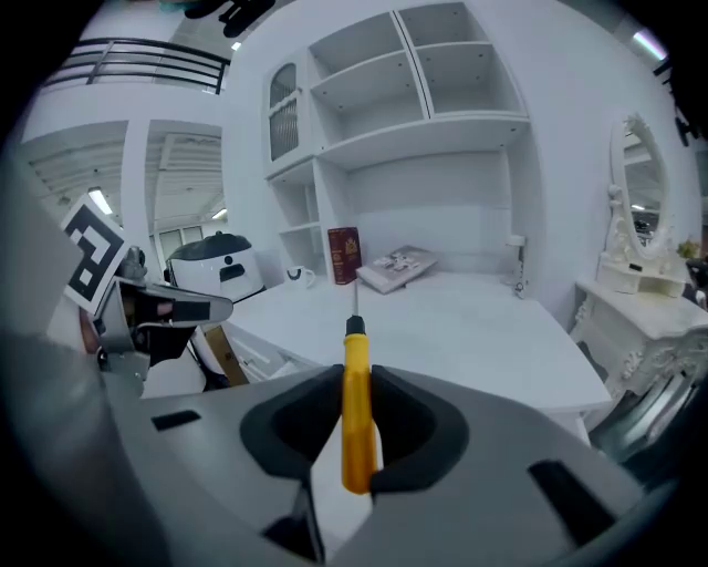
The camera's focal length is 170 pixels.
The depth at pixel (417, 300) is 0.469 metres.
In camera coordinates, pixel (301, 307) has a depth of 0.518 metres.
The Euclidean distance from pixel (331, 235) to pixel (376, 264) measures 0.210 metres.
From the lens, pixel (376, 264) is about 0.647 metres away.
The depth at pixel (331, 235) is 0.632 metres.
Measured from the camera, pixel (282, 331) is 0.390 metres away.
By my estimate, pixel (333, 278) is 0.694 metres from the camera.
